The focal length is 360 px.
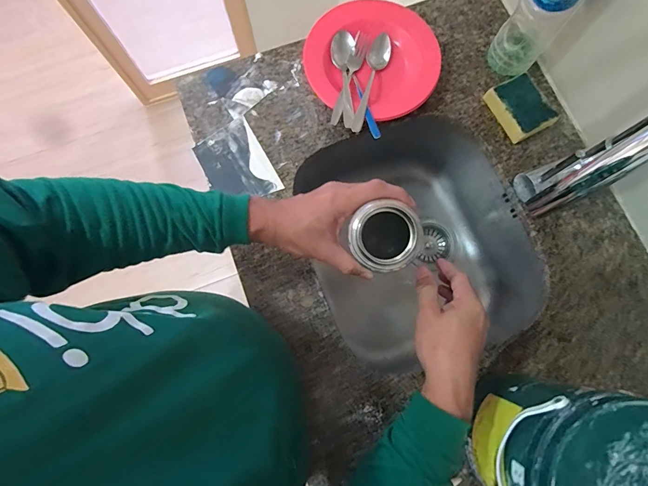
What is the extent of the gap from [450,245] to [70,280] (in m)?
0.67

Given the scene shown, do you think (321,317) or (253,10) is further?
(253,10)

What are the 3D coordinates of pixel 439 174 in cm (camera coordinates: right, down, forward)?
(24.7, -14.5, 77.1)

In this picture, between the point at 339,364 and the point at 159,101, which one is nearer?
the point at 339,364

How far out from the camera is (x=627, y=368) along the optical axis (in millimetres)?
514

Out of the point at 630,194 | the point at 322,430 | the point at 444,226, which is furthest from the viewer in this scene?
the point at 444,226

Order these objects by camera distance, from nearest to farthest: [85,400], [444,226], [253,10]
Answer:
[85,400] → [444,226] → [253,10]

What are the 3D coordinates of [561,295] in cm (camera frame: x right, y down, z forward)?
(35.3, 7.8, 53.7)

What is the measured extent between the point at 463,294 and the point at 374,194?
15.3cm

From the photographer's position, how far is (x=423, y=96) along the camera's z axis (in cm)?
57.3

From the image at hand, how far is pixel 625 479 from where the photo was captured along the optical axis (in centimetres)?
30.4

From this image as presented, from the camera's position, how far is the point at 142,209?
1.162ft

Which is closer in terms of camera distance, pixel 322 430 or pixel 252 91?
pixel 322 430

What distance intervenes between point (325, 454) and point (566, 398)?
30.6 cm

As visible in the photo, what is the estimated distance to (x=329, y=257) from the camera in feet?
1.31

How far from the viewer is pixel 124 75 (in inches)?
58.59

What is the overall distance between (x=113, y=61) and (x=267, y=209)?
4.796 ft

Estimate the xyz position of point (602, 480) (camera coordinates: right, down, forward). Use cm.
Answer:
(23.5, 20.0, 30.4)

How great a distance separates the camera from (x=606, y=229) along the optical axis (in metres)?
0.56

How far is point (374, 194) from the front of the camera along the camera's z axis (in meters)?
0.38

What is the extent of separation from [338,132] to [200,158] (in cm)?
22.8

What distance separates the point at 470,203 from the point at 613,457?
0.53 metres

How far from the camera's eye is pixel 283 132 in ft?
1.95
